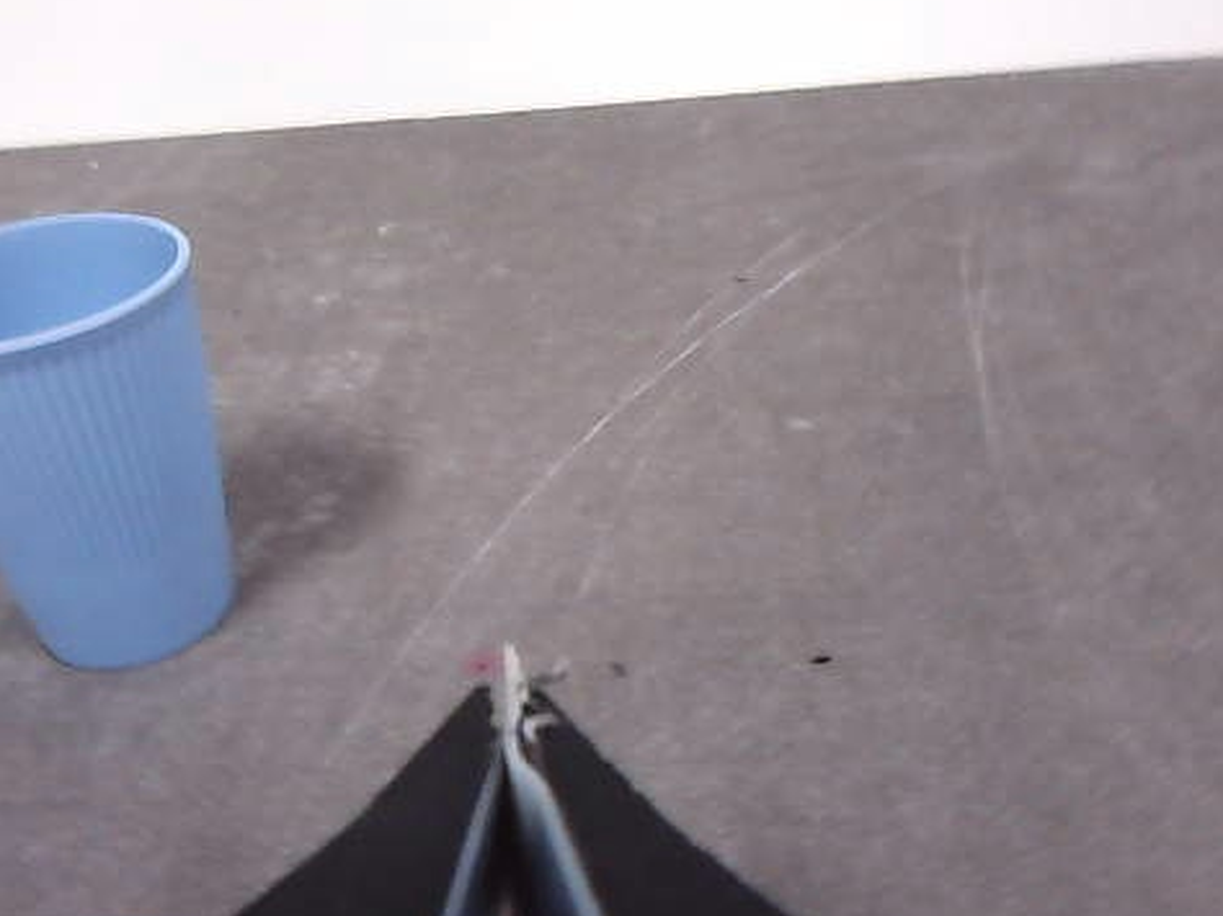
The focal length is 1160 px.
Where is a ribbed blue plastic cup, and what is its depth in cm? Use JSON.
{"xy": [34, 347], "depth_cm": 25.9}
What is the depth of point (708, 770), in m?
0.272
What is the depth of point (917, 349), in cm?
42.7
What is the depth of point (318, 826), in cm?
27.1
